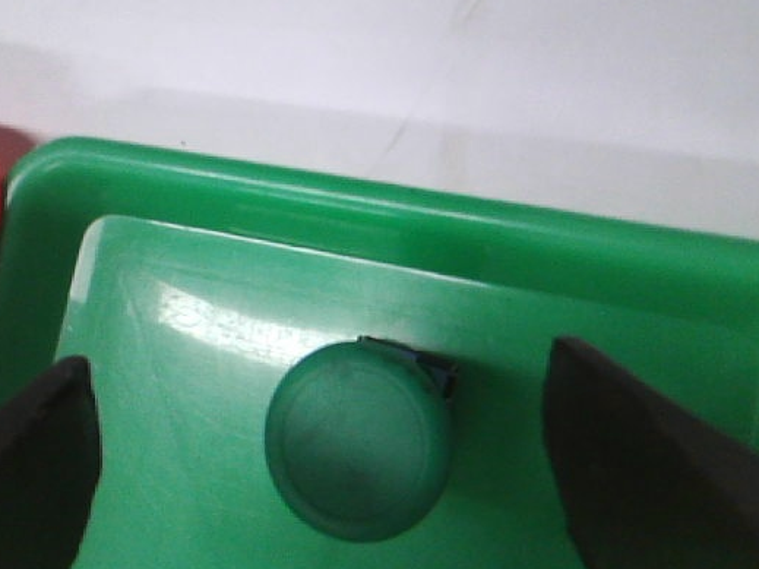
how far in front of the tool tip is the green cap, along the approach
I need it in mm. 21
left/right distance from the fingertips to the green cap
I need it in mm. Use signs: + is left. -7
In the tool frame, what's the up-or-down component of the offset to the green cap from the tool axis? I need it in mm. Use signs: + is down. 24
